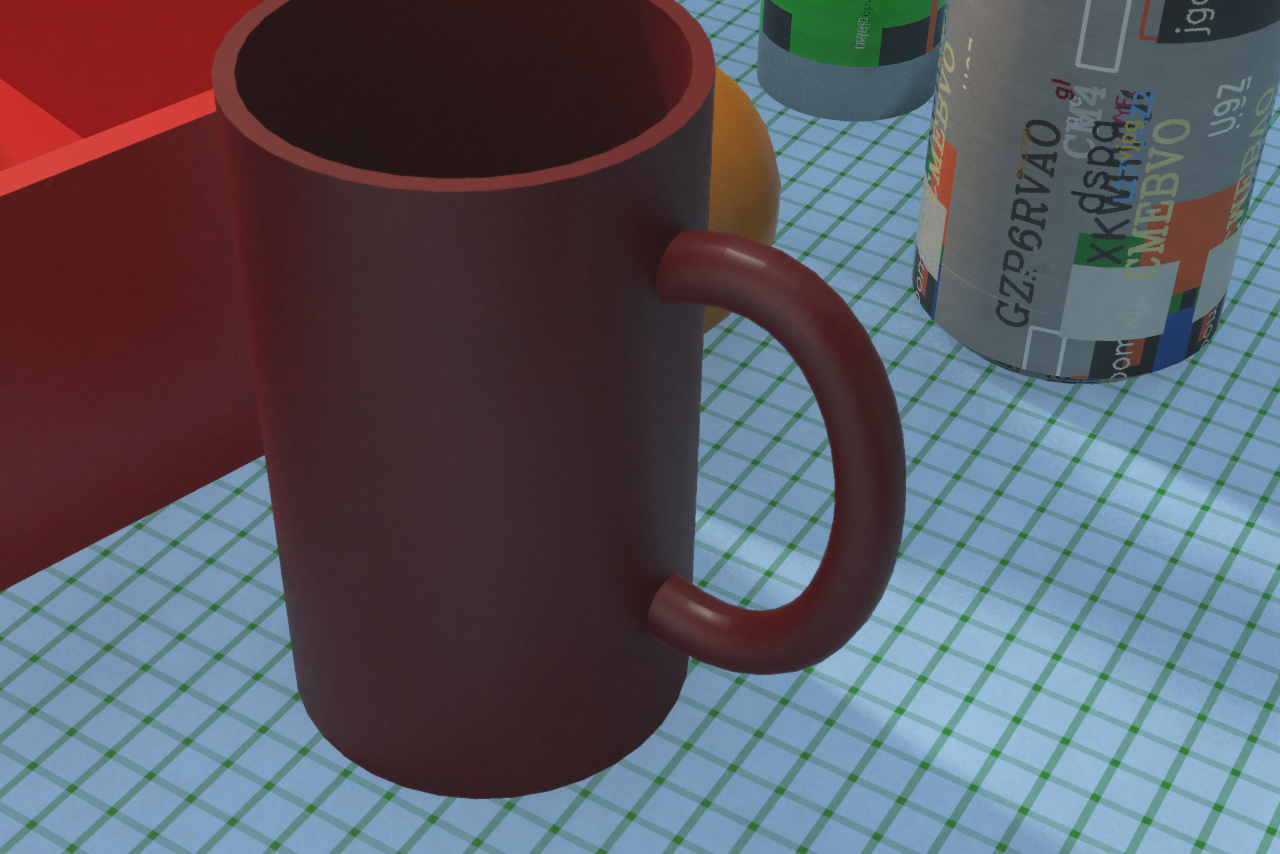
1. From where this photo was taken, how far away is the spot at pixel 793,811?
From the viewpoint of this photo, the spot at pixel 793,811 is 11.9 in away.
2. How long would a straight line from the spot at pixel 222,346 to the mug near 514,378 be?
Measured in 3D, the distance from the spot at pixel 222,346 to the mug near 514,378 is 4.4 in.
3. Checking: how far is the mug near 514,378 from my camera right now?
Along the camera's viewing axis, the mug near 514,378 is 9.9 in out.
4. Guess how far the spot at pixel 286,462 is from the lens.
The camera depth at the spot at pixel 286,462 is 10.9 in.
5. Along the camera's viewing axis, how much farther is the spot at pixel 915,5 than the spot at pixel 1066,345?
The front-to-back separation from the spot at pixel 1066,345 back to the spot at pixel 915,5 is 3.1 in.
6. depth of the spot at pixel 716,341
The camera sees the spot at pixel 716,341 at a depth of 15.7 in.
7. 30 in — is the spot at pixel 65,623 closer than that to the camera? (yes/no)
Yes
8. What is the depth value of the spot at pixel 222,346?
The spot at pixel 222,346 sits 13.7 in from the camera.
